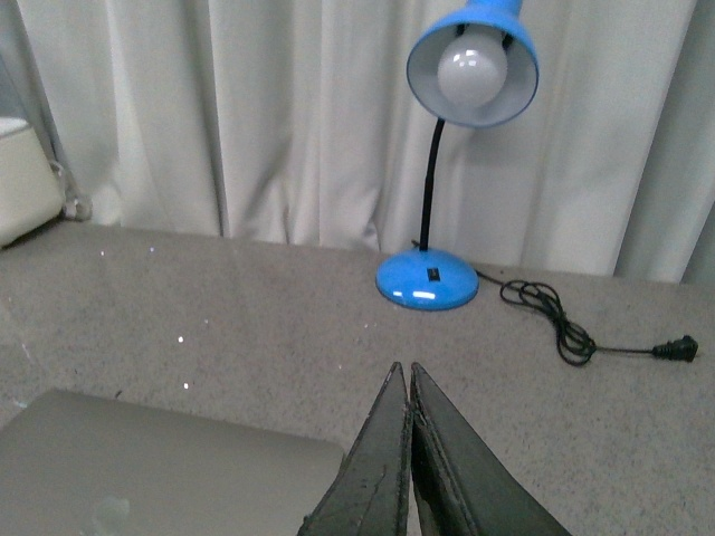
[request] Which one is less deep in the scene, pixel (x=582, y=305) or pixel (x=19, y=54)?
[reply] pixel (x=582, y=305)
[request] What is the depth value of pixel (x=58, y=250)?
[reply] approx. 71.3 cm
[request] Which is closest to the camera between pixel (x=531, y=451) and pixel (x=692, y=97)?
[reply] pixel (x=531, y=451)
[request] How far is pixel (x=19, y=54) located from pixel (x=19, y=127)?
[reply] approx. 11.6 cm
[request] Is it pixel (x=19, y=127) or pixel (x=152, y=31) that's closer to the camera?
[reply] pixel (x=152, y=31)
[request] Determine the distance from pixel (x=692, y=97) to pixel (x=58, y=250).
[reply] approx. 91.7 cm
